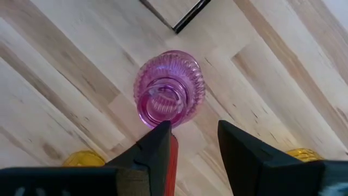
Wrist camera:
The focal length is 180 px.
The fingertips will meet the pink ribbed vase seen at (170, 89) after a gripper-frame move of 0.6 in to the left, 0.7 in up and 0.9 in forward.
